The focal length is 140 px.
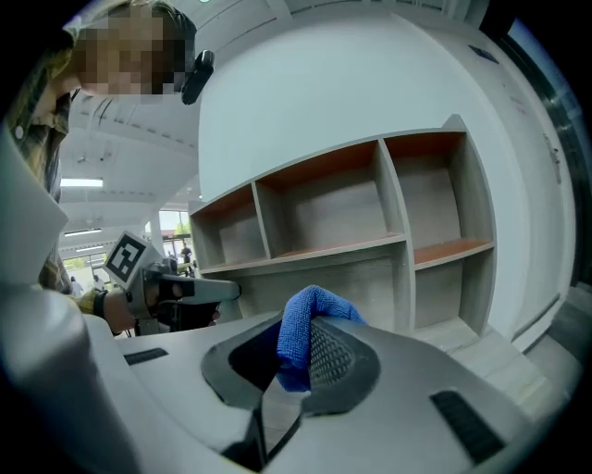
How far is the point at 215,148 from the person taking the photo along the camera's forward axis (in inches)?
22.04

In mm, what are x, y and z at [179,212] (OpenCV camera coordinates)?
(-3010, -662, 3018)

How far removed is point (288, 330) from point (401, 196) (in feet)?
0.983

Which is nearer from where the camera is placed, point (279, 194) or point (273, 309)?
point (279, 194)

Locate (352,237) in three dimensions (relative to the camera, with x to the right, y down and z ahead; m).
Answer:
(0.172, -0.001, 0.398)

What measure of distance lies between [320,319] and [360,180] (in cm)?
40.8

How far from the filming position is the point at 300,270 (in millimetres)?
464

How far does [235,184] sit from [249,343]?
582 mm

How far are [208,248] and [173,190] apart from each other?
3490 mm

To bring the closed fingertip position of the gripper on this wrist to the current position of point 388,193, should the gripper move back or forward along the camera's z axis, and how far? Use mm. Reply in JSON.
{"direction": "forward", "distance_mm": 170}

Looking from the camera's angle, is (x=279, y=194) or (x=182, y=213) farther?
(x=182, y=213)

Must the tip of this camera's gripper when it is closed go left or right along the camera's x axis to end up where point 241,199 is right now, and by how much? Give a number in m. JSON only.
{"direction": "left", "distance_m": 0.173}

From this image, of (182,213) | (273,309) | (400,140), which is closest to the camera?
(400,140)

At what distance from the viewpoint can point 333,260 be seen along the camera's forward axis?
1.336ft

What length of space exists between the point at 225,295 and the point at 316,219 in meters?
0.341

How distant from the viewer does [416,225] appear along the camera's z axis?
1.092ft

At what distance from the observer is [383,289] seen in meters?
0.375

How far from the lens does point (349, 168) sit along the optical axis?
0.370 meters

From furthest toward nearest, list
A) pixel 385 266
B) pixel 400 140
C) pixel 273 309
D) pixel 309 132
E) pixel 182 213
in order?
pixel 182 213 → pixel 273 309 → pixel 309 132 → pixel 385 266 → pixel 400 140

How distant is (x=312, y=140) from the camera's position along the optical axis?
41.1 cm

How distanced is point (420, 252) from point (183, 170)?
136.72 inches

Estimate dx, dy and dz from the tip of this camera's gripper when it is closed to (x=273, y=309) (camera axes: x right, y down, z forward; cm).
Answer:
(-8.0, 23.3, 41.0)

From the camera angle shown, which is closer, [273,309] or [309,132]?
[309,132]

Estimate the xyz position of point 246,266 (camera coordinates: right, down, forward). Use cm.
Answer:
(-13.4, 7.8, 36.9)

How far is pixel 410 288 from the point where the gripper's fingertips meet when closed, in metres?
0.291

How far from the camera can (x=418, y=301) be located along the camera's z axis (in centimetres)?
33.6

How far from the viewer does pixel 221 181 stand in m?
0.554
